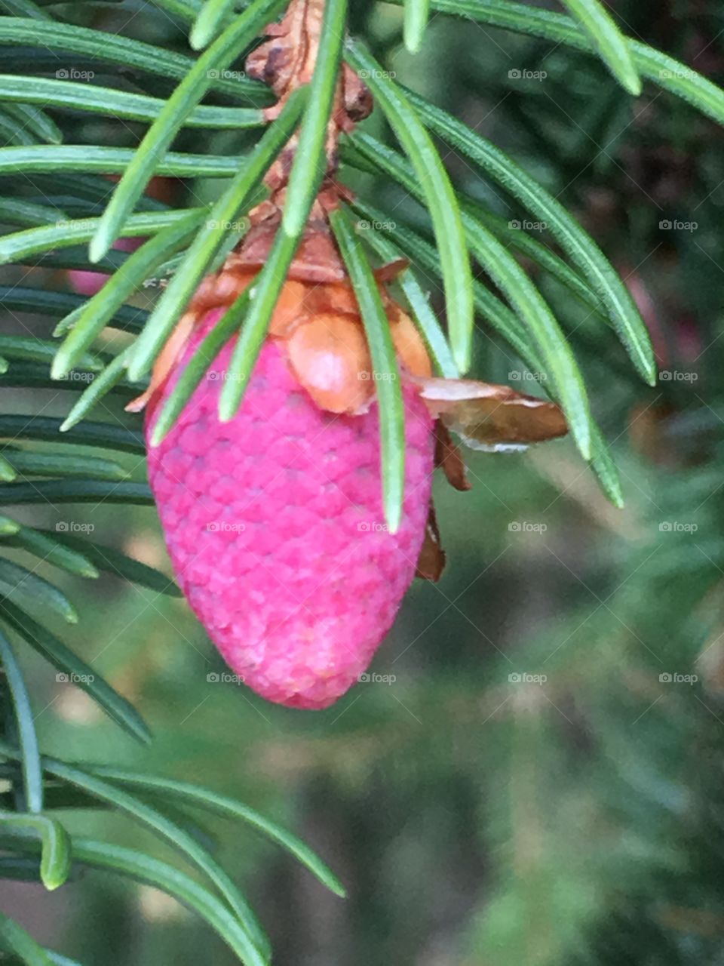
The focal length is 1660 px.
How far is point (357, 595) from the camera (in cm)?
8.6
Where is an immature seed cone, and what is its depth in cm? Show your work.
Location: (292, 496)
Opposite edges: (289, 706), (292, 280)
Apparent size = √((292 − 289)² + (706 − 280)²) = 426 px
True size ≈ 2.2 cm
Distance = focal length × true size ÷ apparent size = 1660 × 2.2 ÷ 426 = 8.6 cm
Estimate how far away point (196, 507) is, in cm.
8.6
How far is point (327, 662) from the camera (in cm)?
8.6
